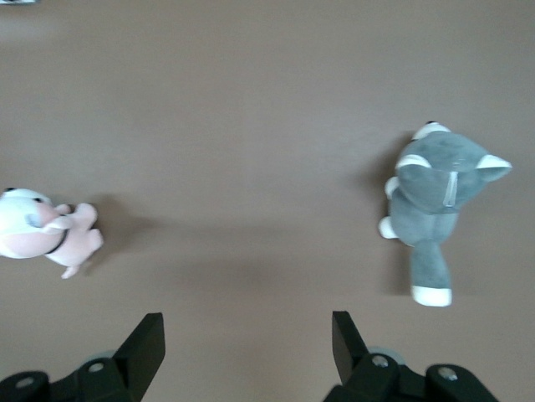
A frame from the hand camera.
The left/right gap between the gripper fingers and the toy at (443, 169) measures 242 mm to the right.
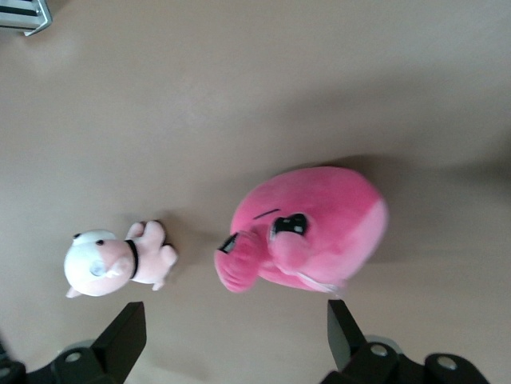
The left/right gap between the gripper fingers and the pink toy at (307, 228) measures 55 mm to the right.
